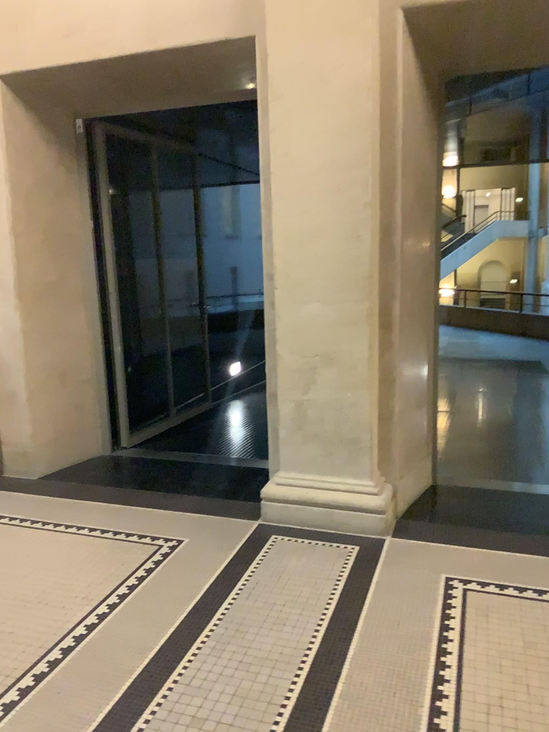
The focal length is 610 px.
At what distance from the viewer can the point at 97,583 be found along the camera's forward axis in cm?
285

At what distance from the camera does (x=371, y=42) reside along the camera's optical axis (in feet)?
9.84

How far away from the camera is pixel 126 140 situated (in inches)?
180

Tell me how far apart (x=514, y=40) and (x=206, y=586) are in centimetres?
322

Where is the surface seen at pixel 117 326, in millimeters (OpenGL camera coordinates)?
(-1200, 246, -4680)

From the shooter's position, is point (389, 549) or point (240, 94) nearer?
point (389, 549)

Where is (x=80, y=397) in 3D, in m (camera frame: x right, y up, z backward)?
(-1.46, -0.30, -4.61)

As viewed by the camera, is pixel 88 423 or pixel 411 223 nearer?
pixel 411 223

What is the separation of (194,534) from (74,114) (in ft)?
9.82

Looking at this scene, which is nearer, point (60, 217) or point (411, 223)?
point (411, 223)

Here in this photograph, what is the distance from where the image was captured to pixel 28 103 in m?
4.02

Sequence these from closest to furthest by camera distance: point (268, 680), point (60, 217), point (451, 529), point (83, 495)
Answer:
point (268, 680) < point (451, 529) < point (83, 495) < point (60, 217)

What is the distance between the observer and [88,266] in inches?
180

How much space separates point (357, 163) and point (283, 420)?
1.44 metres

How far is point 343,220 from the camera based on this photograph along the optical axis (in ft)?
10.3

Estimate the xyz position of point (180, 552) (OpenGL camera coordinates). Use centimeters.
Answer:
(-48, -100, -314)

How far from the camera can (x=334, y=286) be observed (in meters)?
3.23

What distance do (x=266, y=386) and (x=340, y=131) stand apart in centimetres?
143

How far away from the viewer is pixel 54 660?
231cm

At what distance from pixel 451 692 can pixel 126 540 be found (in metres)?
1.86

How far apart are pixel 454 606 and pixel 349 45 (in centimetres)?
265

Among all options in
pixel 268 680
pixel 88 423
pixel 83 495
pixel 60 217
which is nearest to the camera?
pixel 268 680

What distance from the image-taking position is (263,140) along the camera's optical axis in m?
3.24
